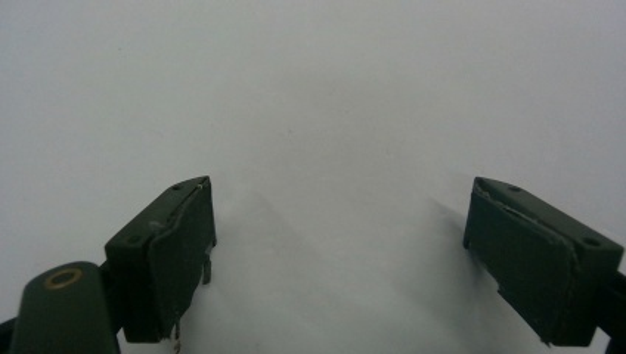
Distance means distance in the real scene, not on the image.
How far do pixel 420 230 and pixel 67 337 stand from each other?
0.095 metres

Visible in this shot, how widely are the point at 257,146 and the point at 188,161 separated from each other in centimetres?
2.6

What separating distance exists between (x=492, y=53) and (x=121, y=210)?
167 mm

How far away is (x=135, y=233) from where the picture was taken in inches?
2.52

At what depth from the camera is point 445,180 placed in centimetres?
11.6

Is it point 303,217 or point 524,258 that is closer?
point 524,258

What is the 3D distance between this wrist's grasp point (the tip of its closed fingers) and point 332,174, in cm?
0.9

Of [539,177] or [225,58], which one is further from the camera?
[225,58]

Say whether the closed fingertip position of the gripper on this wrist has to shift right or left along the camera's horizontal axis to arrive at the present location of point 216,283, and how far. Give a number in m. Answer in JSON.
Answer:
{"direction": "left", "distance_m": 0.039}

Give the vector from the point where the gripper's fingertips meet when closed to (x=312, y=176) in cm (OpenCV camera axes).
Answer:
(-0.9, -0.7, 0.5)

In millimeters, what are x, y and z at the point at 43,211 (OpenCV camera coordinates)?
(-93, 12, 111)

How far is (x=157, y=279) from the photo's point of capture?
0.207ft

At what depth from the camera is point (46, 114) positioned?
0.130 m

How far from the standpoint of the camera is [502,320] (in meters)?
0.095

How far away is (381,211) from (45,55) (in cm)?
16.4

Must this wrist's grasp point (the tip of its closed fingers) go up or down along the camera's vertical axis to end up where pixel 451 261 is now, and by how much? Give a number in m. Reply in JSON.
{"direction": "down", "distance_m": 0.021}

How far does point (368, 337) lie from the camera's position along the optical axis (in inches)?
3.68

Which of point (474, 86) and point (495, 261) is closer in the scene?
point (495, 261)

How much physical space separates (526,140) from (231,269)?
120 millimetres

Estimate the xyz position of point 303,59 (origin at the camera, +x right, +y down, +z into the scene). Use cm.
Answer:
(-0.4, -5.2, 14.3)

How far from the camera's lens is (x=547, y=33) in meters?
0.152

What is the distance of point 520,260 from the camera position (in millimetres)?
68

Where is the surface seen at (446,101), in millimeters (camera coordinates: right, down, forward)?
(56, -31, 133)

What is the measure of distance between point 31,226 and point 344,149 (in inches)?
4.41

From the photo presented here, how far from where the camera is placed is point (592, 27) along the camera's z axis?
155 millimetres

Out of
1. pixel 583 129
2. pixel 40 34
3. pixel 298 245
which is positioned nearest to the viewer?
pixel 298 245

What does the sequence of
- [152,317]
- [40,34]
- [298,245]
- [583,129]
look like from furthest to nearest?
1. [40,34]
2. [583,129]
3. [298,245]
4. [152,317]
